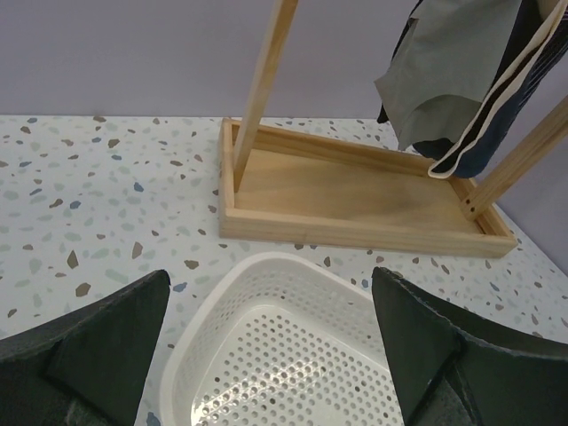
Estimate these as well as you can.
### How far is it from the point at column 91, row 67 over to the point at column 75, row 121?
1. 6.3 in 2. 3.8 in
2

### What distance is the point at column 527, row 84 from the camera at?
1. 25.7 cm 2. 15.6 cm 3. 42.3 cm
3

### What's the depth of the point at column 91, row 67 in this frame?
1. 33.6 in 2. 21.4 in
2

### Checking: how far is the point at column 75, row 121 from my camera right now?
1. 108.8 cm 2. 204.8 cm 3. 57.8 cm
3

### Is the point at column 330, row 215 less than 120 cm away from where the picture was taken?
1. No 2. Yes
2

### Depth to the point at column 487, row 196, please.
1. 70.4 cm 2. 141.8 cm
1

